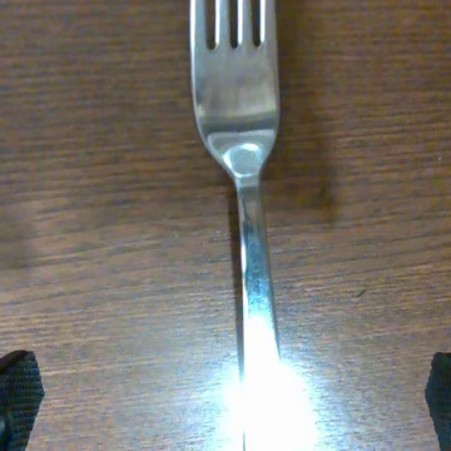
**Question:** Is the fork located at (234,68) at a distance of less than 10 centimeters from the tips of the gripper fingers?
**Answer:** Yes.

